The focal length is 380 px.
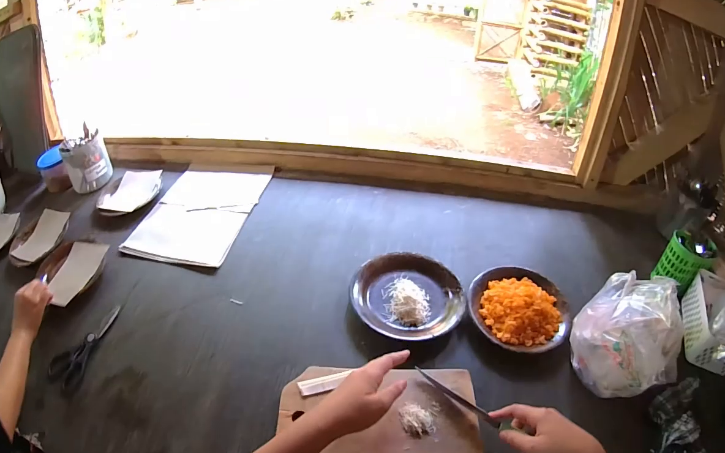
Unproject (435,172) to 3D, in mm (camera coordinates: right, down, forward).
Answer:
(179, -131, 908)

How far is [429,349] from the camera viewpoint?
554 mm

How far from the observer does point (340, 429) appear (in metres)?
0.357

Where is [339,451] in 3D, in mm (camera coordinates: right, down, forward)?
(-31, 286, 420)

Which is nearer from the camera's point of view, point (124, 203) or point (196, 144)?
point (124, 203)

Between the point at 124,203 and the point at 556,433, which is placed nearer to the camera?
the point at 556,433

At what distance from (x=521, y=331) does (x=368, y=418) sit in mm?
309

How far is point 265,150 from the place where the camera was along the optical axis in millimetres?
925

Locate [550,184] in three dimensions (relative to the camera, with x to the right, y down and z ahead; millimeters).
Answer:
(473, -106, 869)

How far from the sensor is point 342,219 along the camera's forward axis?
79.9cm

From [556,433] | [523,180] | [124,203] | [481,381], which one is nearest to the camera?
[556,433]

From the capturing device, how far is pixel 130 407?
43.6 cm

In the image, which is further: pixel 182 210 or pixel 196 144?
pixel 196 144

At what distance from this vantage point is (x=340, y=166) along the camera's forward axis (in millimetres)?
919

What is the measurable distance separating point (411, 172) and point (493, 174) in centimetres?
20.5

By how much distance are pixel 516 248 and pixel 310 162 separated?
0.524 m

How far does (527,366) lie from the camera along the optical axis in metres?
0.535

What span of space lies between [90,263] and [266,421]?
19.57 inches

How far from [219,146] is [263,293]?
49.2 cm

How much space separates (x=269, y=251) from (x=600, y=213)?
32.43 inches

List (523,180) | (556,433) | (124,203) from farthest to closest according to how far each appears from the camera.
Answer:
(523,180), (124,203), (556,433)

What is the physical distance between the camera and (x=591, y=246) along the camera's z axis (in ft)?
2.525

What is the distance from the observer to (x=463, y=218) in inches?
31.83
